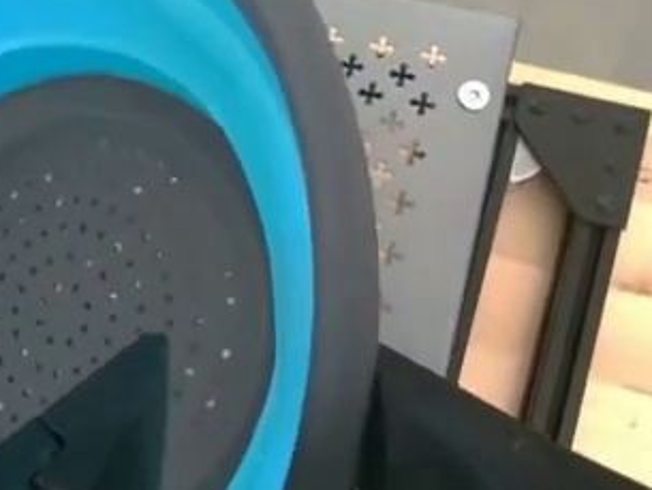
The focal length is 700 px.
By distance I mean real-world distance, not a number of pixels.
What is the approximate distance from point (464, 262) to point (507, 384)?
0.15 m

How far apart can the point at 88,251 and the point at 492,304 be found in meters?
0.23

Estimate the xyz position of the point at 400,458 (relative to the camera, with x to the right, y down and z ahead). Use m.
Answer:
(0.008, 0.025, 0.084)

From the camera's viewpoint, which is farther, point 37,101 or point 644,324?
point 644,324

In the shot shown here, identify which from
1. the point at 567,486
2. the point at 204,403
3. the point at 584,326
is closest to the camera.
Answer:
the point at 567,486

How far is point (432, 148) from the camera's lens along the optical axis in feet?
0.69

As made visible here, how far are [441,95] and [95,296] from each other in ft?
0.39

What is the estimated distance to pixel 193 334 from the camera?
156 millimetres

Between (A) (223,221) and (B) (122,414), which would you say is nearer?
(B) (122,414)

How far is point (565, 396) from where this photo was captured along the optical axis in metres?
0.34

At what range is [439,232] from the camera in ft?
0.69

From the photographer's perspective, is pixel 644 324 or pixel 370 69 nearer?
pixel 370 69

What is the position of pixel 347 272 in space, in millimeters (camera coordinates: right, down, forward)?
(2, 3, 89)

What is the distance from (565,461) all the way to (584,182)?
11.85 inches

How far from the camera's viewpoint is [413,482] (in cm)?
8.1

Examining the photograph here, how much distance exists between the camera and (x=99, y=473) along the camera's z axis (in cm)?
6.0

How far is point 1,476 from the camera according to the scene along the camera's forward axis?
58 mm

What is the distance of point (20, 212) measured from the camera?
0.546 feet

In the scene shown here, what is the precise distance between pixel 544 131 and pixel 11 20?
0.878 feet

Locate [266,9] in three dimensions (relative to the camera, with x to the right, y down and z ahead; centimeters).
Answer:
(-0.9, -3.3, 9.6)

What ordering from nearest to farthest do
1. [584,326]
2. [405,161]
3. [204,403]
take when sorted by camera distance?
[204,403] < [405,161] < [584,326]

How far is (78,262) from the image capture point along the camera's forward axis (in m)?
0.16

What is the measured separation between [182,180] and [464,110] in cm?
9.4
